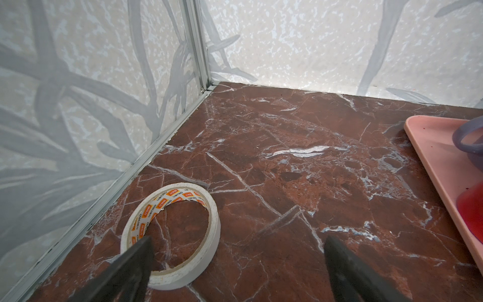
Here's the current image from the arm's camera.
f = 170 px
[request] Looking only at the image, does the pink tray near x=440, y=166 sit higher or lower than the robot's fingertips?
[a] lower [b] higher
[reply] b
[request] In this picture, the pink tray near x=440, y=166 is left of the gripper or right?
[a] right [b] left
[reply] a
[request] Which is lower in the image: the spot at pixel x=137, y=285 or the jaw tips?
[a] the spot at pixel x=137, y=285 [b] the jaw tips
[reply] a
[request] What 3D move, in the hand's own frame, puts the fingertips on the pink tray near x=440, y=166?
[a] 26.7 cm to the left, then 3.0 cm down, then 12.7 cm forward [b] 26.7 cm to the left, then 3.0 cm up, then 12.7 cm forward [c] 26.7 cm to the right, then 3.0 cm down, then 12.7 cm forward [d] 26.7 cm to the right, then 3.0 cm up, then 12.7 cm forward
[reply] c
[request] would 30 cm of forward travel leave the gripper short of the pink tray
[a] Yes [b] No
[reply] b
